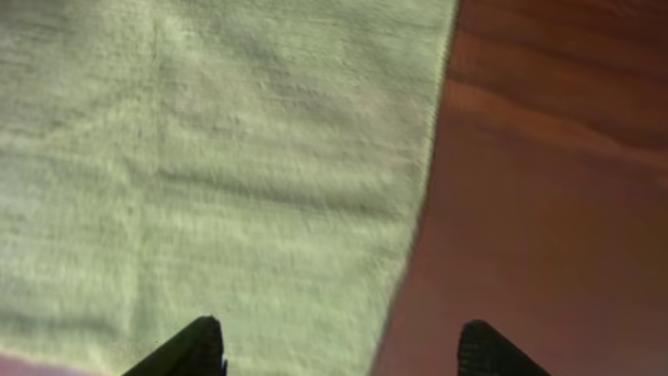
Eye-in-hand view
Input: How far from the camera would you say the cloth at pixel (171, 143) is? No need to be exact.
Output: Estimated at 26 centimetres.
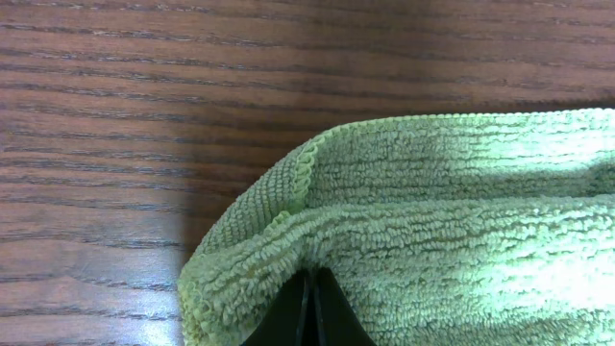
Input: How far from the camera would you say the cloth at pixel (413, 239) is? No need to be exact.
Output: Estimated at 9 centimetres.
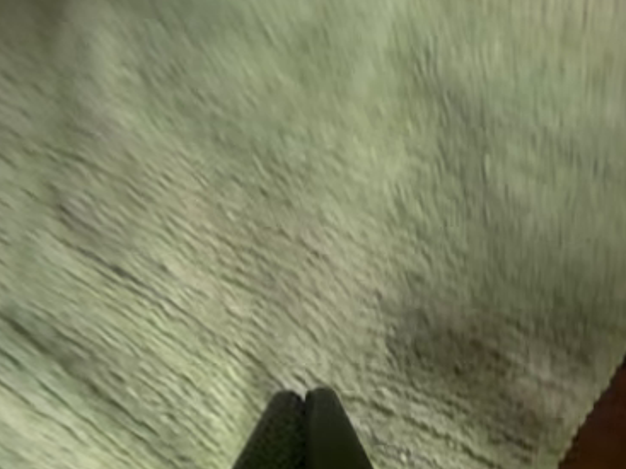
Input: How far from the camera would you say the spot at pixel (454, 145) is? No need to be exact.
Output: Estimated at 13 centimetres.
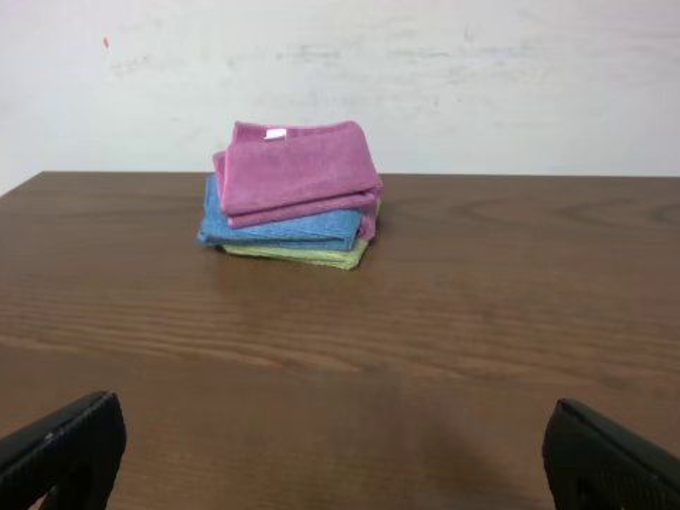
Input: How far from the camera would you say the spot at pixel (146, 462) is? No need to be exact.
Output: Estimated at 27 centimetres.
